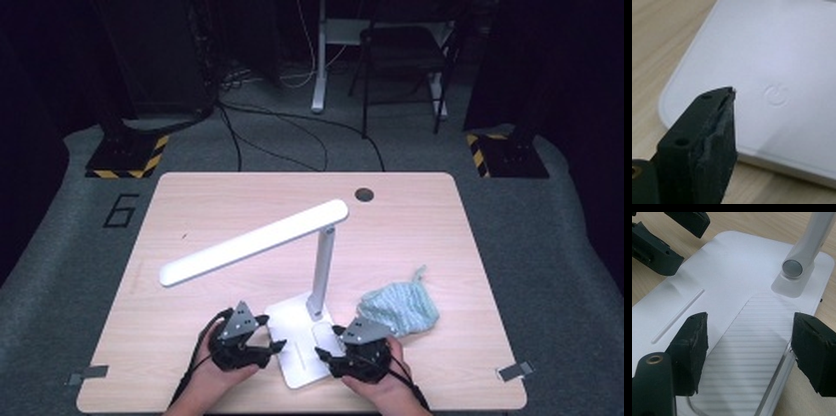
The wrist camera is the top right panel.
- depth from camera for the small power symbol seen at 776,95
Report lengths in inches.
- 5.1 in.
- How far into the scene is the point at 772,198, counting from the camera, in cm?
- 12.0 cm.
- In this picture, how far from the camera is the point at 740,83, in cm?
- 13.5 cm.
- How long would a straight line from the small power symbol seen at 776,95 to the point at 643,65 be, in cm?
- 7.0 cm.
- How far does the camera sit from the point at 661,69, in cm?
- 16.2 cm.
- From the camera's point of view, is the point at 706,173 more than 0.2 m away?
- No.
